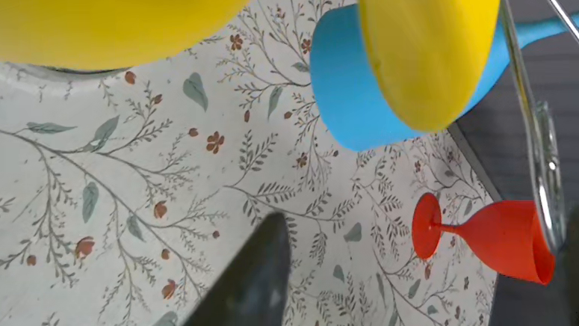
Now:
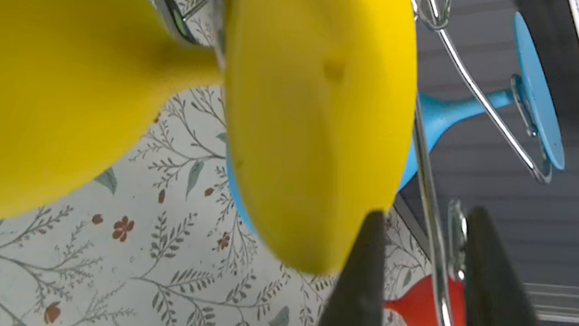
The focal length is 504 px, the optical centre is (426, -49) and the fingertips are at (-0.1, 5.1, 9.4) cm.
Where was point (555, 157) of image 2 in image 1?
out of view
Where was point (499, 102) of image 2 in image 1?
[577, 22]
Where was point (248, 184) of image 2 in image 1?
[371, 37]
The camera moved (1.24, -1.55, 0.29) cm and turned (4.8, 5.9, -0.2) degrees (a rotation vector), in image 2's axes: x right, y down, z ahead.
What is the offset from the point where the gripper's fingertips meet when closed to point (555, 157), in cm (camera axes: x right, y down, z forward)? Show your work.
Same point in image 1: out of view, so can't triangulate
Estimated depth ≈ 24.2 cm
Right of the camera ≈ 6.2 cm
Down from the camera ≈ 9.2 cm
From the fingertips = (right, down, depth) − fingertips = (6.2, 9.2, 24.2) − (-0.1, 5.1, 9.4) = (6.3, 4.1, 14.8) cm
Between the fingers? no
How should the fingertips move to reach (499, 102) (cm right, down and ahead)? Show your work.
Same point in image 1: (577, 22)
Lens distortion: small, but non-square pixels can throw off triangulation
Estimated depth ≈ 26.3 cm
Right of the camera ≈ 3.8 cm
Down from the camera ≈ 7.3 cm
From the fingertips = (right, down, depth) − fingertips = (3.8, 7.3, 26.3) − (-0.1, 5.1, 9.4) = (3.9, 2.2, 16.9) cm
Between the fingers? no
